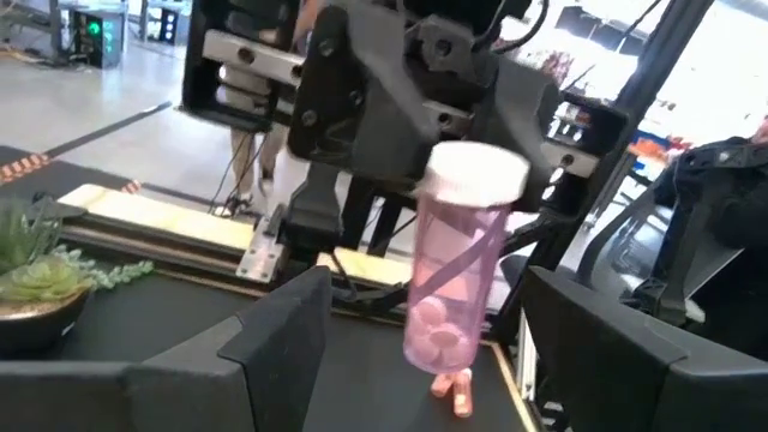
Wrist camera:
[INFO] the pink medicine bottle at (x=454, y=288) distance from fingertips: 0.011 metres.
